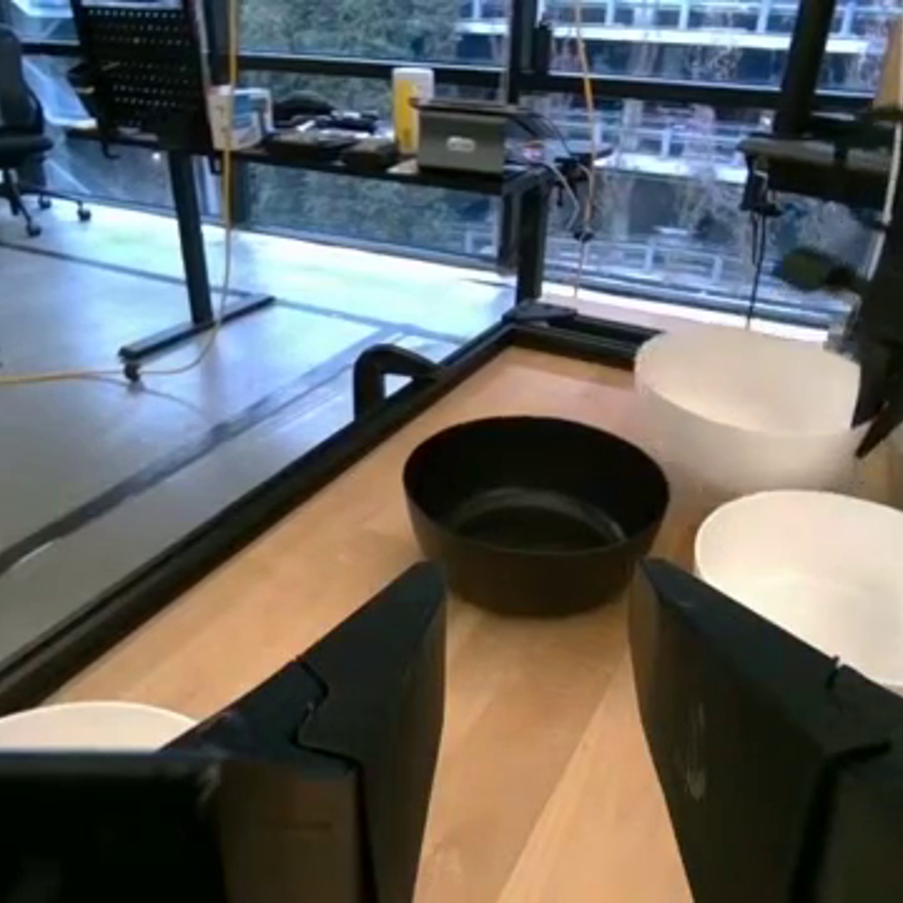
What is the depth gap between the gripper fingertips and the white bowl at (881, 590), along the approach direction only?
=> 30.8 cm
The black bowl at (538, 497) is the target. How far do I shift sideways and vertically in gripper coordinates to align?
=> 3.6 cm to the right / 15.9 cm down
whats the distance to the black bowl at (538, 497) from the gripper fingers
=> 45.0 cm
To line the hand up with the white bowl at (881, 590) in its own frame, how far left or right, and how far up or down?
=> 22.2 cm to the right / 16.9 cm down
